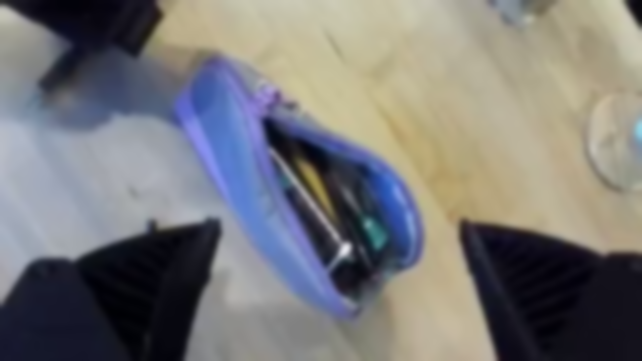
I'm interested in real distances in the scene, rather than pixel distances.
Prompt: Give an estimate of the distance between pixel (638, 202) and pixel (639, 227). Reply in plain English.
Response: ~2.6 cm

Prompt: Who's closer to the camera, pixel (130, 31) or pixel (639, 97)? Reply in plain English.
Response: pixel (130, 31)

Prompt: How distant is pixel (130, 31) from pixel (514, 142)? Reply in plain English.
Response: Looks like 35.3 cm.

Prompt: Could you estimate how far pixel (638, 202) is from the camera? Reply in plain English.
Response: It's about 54.0 cm away.

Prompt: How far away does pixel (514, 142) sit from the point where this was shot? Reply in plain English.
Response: Close to 51.3 cm.

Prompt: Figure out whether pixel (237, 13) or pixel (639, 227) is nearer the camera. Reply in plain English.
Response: Pixel (237, 13) is in front.

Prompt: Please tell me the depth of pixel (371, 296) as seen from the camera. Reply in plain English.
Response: 40.5 cm from the camera.

